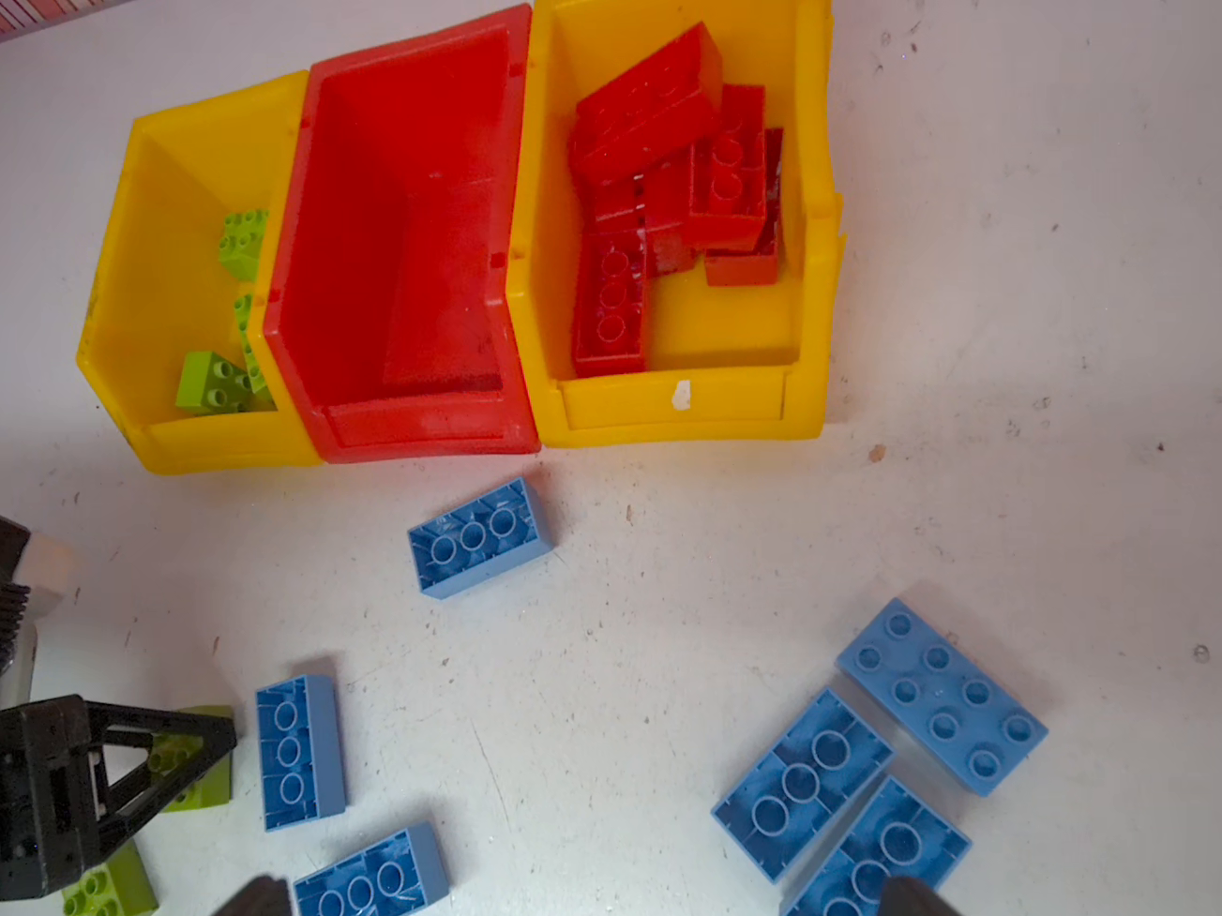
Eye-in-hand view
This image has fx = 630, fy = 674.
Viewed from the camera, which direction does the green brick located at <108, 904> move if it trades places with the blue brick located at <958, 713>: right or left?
right
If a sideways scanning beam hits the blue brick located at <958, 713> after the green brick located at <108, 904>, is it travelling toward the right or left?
right
